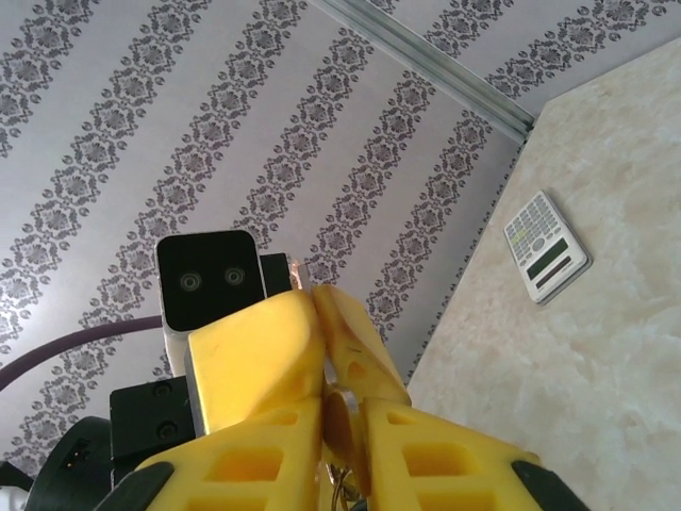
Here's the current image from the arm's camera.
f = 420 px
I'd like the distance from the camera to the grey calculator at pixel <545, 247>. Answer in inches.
20.1 in.
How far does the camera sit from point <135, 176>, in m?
0.663 m.
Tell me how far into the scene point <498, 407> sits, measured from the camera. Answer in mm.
472 mm.
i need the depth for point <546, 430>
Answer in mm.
399 mm.
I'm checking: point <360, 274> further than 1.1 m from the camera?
No.
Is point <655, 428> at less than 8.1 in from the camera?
No.
